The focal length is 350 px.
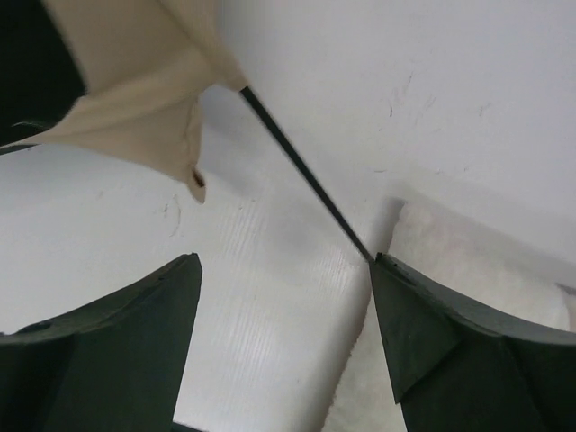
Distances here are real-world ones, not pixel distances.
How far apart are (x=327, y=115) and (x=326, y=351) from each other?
0.267m

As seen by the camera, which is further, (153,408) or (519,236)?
(519,236)

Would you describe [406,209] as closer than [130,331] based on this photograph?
No

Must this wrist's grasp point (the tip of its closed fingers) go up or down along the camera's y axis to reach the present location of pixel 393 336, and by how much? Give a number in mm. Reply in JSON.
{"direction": "down", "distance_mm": 22}

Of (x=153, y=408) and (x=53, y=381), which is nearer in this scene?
(x=53, y=381)

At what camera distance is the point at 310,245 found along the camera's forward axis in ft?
1.304

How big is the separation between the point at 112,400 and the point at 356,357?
0.294 meters

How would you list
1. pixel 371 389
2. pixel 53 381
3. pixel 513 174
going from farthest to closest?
pixel 513 174 → pixel 371 389 → pixel 53 381

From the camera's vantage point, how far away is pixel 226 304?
0.401m

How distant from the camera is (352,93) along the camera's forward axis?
15.60 inches

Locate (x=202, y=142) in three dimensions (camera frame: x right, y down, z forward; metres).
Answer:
(-0.098, -0.089, 0.399)

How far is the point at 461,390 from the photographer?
0.073 m

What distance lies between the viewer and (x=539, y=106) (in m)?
0.393

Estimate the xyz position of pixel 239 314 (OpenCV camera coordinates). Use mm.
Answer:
(-56, 107, 401)

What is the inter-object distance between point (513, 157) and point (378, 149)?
15.3 cm

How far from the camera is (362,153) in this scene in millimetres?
396

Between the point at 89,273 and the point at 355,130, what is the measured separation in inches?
13.67

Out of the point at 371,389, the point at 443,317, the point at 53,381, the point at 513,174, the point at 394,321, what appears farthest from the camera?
the point at 513,174

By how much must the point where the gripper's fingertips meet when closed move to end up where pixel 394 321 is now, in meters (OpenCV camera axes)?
(0.037, 0.017, -0.030)

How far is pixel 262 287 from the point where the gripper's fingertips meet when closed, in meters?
0.258

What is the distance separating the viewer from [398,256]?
1.100ft

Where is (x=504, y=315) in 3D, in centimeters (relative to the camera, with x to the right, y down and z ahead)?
(5.3, 2.3, 8.6)

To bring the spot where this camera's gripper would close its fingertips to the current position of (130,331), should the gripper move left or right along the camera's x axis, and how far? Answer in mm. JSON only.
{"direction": "left", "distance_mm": 37}

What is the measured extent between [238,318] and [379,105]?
28.9 cm

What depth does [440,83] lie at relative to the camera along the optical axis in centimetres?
39.5

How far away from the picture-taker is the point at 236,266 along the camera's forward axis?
40.0 centimetres

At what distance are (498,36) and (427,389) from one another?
44.1cm
